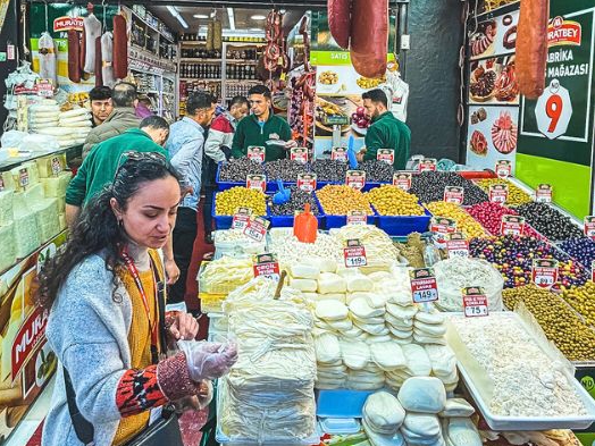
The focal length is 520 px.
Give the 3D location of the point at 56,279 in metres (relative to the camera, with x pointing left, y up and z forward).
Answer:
(0.78, -0.18, 1.66)

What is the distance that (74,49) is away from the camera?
23.5ft

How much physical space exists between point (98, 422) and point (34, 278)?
228cm

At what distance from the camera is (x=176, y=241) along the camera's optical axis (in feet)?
18.7

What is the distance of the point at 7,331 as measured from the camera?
3158mm

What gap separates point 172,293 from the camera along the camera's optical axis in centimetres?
535

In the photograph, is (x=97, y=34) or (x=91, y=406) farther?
(x=97, y=34)

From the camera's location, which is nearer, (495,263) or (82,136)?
(495,263)

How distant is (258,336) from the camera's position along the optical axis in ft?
7.31

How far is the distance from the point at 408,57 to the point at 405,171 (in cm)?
294

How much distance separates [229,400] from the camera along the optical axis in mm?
2215

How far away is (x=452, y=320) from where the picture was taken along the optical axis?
2.84 m

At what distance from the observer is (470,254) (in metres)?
3.81

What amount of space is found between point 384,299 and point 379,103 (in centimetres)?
418

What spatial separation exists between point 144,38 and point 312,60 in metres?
4.85

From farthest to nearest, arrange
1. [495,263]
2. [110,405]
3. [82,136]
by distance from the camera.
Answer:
[82,136]
[495,263]
[110,405]

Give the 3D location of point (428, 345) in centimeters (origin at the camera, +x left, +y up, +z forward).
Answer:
(-59, -54, 249)

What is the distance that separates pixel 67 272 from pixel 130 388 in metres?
0.41

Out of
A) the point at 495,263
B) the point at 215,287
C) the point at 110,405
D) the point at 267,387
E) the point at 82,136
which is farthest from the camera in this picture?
the point at 82,136

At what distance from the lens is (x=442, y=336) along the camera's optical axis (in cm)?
248

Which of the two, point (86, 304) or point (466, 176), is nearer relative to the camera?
point (86, 304)

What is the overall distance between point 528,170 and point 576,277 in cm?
282

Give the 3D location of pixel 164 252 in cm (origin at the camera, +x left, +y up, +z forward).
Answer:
(102, -21, 397)
